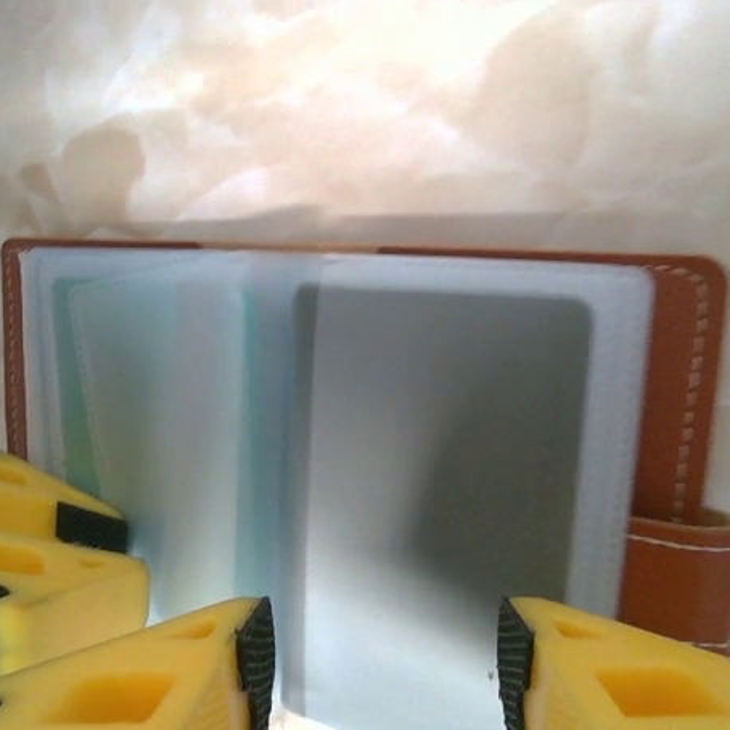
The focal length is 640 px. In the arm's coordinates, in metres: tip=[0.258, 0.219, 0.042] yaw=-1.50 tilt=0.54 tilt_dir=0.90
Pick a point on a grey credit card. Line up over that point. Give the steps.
Grey credit card: at (447, 479)
Going straight down, the gripper lands at: (429, 582)
Gap right in the image ≈ 0.003 m
Gap up in the image ≈ 0.019 m
Image right, in the arm's axes = (cos(yaw), sin(yaw)) = (cos(-1.50), sin(-1.50)) = (0.071, -0.997)
Image up, in the arm's axes = (-sin(yaw), cos(yaw)) = (0.997, 0.071)
Move = gap right × image right + gap up × image up = 0.003 × (0.071, -0.997) + 0.019 × (0.997, 0.071) = (0.019, -0.002) m
Goal = tip + move = (0.258, 0.219) + (0.019, -0.002) = (0.277, 0.217) m
Length of the move = √(0.019² + (-0.002)²) = 0.019 m
Lined up to begin with (within 0.02 m)? 0.019 < 0.02, so yes
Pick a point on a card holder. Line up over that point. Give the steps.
Card holder: at (680, 383)
Going straight down, the gripper lands at: (429, 582)
Gap right in the image ≈ 0.039 m
Gap up in the image ≈ 0.035 m
Image right, in the arm's axes = (cos(yaw), sin(yaw)) = (cos(-1.50), sin(-1.50)) = (0.071, -0.997)
Image up, in the arm's axes = (-sin(yaw), cos(yaw)) = (0.997, 0.071)
Move = gap right × image right + gap up × image up = 0.039 × (0.071, -0.997) + 0.035 × (0.997, 0.071) = (0.038, -0.036) m
Goal = tip + move = (0.258, 0.219) + (0.038, -0.036) = (0.296, 0.183) m
Length of the move = √(0.038² + (-0.036)²) = 0.052 m
Lined up to begin with (within 0.02 m)? 0.052 ≥ 0.02, so no
